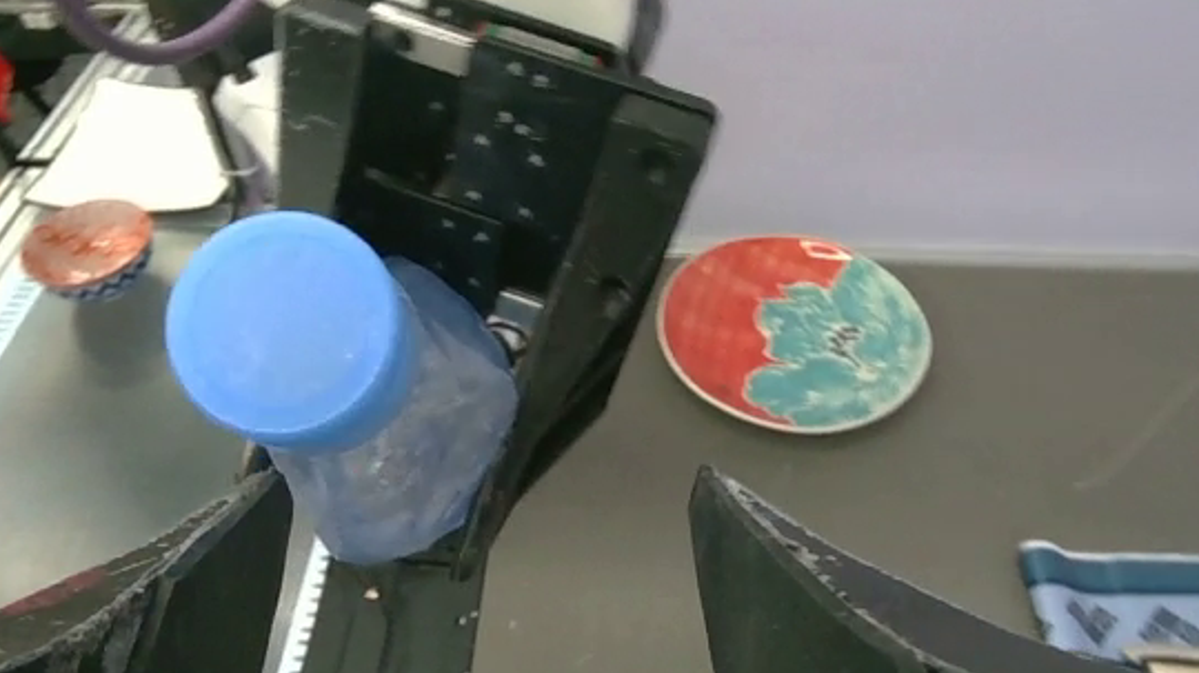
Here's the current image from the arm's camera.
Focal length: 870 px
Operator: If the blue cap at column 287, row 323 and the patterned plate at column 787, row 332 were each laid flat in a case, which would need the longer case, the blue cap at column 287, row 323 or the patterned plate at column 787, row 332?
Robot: the patterned plate
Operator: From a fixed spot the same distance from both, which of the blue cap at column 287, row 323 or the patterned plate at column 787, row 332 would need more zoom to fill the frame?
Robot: the blue cap
